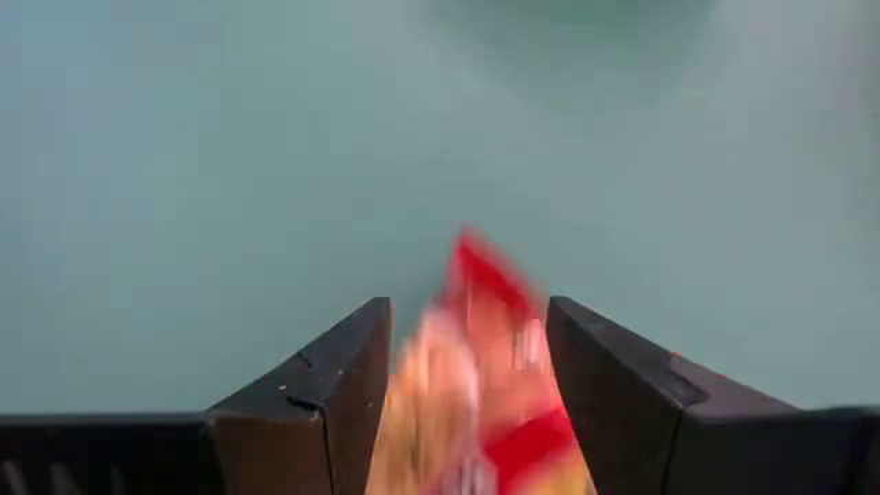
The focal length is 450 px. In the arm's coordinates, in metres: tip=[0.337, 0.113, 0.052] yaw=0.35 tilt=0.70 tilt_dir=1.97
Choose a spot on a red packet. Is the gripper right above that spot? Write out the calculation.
Red packet: at (487, 392)
Where the gripper would land: (473, 346)
Error right in the picture ≈ 0.004 m
Error up in the picture ≈ -0.014 m
Picture right, in the arm's axes = (cos(yaw), sin(yaw)) = (cos(0.35), sin(0.35)) = (0.939, 0.343)
Picture up, in the arm's axes = (-sin(yaw), cos(yaw)) = (-0.343, 0.939)
Move = error right · picture right + error up · picture up = 0.004 · (0.939, 0.343) + (-0.014) · (-0.343, 0.939) = (0.009, -0.012) m
Goal = tip + move = (0.337, 0.113) + (0.009, -0.012) = (0.346, 0.101) m
Length of the move = √(0.009² + (-0.012)²) = 0.015 m
Lined up (within 0.02 m)? 0.015 < 0.02, so yes
